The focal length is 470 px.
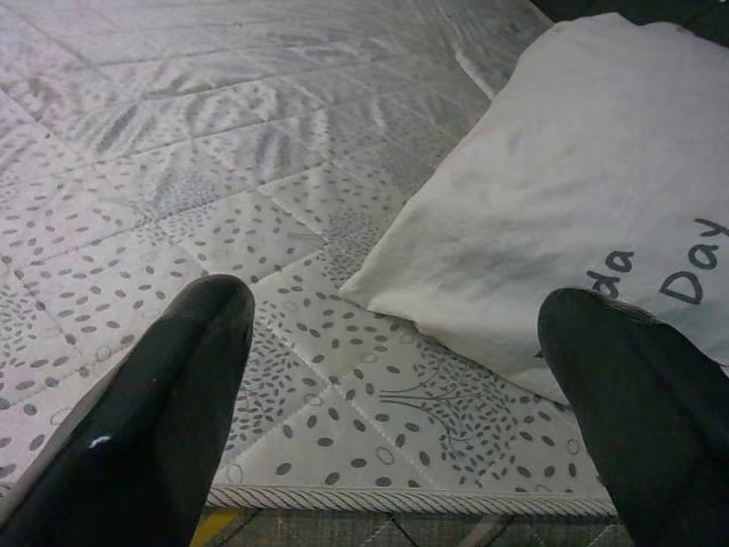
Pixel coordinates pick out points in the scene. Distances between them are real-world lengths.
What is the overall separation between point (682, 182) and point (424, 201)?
0.169m

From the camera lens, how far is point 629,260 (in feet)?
0.943

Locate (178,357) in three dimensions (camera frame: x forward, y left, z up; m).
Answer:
(0.068, 0.028, -0.012)

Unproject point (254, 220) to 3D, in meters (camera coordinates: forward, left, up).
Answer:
(0.401, 0.099, 0.045)

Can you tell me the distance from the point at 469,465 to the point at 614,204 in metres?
0.188

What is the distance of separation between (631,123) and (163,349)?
0.372 m

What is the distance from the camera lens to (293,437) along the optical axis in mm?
268

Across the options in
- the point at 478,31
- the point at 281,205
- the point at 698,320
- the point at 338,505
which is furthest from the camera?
the point at 478,31

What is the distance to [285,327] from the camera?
0.324 metres

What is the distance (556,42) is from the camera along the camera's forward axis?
1.821 ft

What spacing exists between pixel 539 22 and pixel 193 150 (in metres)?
1.007

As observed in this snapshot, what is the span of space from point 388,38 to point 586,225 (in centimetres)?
68.1

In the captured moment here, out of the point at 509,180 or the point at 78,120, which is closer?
the point at 509,180

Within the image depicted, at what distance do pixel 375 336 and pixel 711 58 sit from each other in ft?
1.486

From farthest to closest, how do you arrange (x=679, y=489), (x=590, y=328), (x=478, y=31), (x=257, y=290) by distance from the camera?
(x=478, y=31) → (x=257, y=290) → (x=590, y=328) → (x=679, y=489)

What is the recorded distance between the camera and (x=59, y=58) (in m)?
0.552

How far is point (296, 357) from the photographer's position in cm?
30.8

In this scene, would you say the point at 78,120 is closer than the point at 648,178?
No

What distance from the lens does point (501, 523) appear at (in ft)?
0.869

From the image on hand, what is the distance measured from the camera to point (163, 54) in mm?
614

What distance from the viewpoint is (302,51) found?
71.1 centimetres

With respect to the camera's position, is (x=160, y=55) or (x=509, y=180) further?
(x=160, y=55)

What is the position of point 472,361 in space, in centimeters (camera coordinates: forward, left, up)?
(33.4, -7.4, -6.4)
